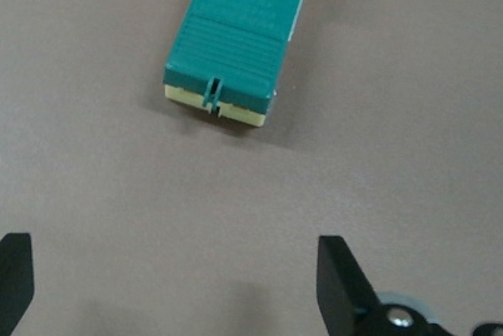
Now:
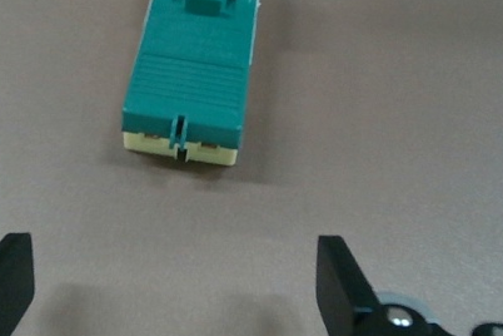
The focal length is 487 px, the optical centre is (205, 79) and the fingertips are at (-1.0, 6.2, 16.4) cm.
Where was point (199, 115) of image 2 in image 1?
[233, 81]
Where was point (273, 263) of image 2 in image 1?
[282, 219]
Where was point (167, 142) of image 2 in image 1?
[202, 99]
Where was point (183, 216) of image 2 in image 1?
[208, 165]
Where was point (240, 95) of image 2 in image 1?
[275, 67]
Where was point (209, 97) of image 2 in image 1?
[245, 64]
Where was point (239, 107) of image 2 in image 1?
[272, 77]
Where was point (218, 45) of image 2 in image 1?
[262, 15]
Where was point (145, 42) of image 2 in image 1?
[194, 3]
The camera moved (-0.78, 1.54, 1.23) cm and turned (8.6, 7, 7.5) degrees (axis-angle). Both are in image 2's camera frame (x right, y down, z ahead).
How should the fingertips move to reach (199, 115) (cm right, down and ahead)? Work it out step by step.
Match in image 1: (233, 81)
Lens distortion: small
With the camera's turn undone = (233, 81) rotated by (-8.6, -7, -7.5) degrees = (178, 155)
Parallax in y = 155 - 115 = 40 px
Pixels from centre = 155 - 79 = 76 px
Depth = (focal length * move down - pixels from centre * move ahead) / parallax = (487 * 1.54 - 76 * 1.23) / 40 = (749.98 - 93.48) / 40 = 656.5 / 40 = 16.4 cm
Right of the camera = (x - centre x) * depth / focal length = (199 - 205) * 16.4 / 487 = -0.2 cm
Down from the camera = (y - centre y) * depth / focal length = (115 - 79) * 16.4 / 487 = 1.2 cm
Offset = (right, down, depth) - fingertips = (-0.2, 1.2, 16.4) - (-1.0, 6.2, 16.4) = (0.8, -5.0, 0.0) cm
Between the fingers? no
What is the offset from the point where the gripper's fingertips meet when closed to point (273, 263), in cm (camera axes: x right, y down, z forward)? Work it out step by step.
Match in image 1: (282, 219)
Lens distortion: small
With the camera's turn undone = (282, 219) rotated by (-8.6, -7, -7.5) degrees = (248, 291)
Parallax in y = 291 - 263 = 28 px
Pixels from centre = 291 - 79 = 212 px
Depth = (focal length * move down - pixels from centre * move ahead) / parallax = (487 * 1.54 - 212 * 1.23) / 28 = (749.98 - 260.76) / 28 = 489.22 / 28 = 17.5 cm
Right of the camera = (x - centre x) * depth / focal length = (273 - 205) * 17.5 / 487 = 2.4 cm
Down from the camera = (y - centre y) * depth / focal length = (263 - 79) * 17.5 / 487 = 6.6 cm
Offset = (right, down, depth) - fingertips = (2.4, 6.6, 17.5) - (-1.0, 6.2, 16.4) = (3.4, 0.4, 1.1) cm
Between the fingers? maybe
